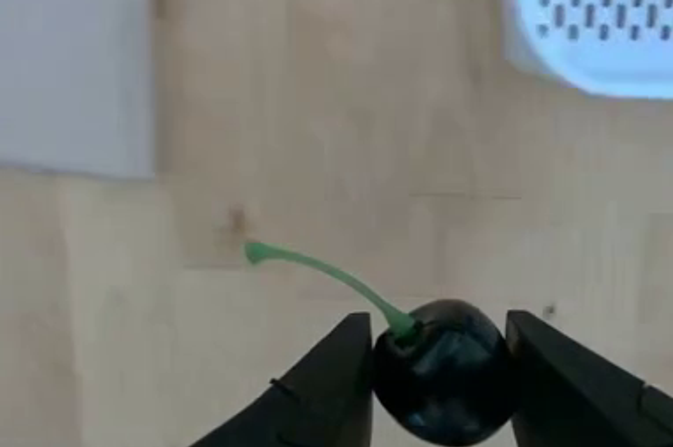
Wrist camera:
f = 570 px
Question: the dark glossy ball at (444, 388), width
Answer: 2.1 centimetres

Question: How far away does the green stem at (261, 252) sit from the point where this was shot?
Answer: 22.6 centimetres

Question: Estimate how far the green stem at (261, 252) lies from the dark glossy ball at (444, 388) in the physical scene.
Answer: 15.0 centimetres

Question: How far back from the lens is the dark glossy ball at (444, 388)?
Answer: 8.9 centimetres

